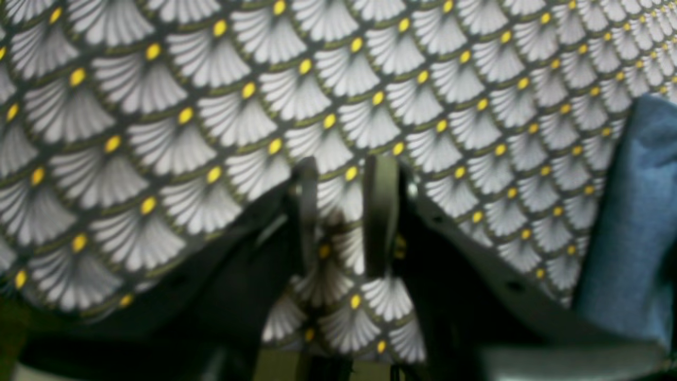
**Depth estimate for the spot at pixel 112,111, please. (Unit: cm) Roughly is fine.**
About 11 cm.

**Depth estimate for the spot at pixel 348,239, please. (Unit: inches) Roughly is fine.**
6 in.

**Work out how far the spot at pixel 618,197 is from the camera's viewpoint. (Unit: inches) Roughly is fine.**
That's 7 in.

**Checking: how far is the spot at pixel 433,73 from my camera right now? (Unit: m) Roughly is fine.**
Maybe 0.15 m.

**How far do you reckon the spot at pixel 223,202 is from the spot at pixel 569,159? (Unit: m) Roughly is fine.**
Around 0.20 m.

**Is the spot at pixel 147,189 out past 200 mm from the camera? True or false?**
false

